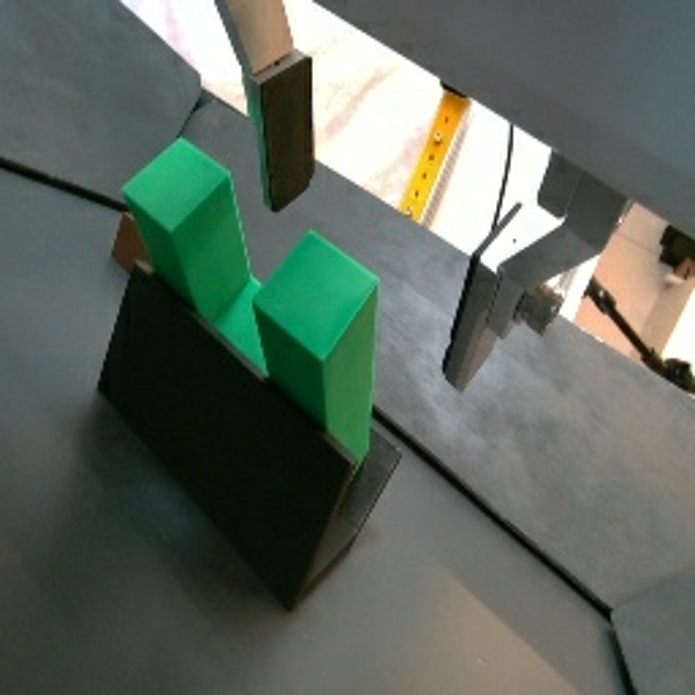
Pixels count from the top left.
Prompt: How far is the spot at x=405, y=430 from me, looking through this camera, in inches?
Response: Roughly 14.8 inches

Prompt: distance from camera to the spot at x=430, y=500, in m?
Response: Roughly 0.306 metres

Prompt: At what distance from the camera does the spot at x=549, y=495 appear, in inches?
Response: Roughly 13.8 inches

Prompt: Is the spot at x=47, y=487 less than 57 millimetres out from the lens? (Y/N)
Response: N

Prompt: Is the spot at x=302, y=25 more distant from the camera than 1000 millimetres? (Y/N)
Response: N

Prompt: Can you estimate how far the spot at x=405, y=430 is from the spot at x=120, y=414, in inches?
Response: Roughly 9.7 inches

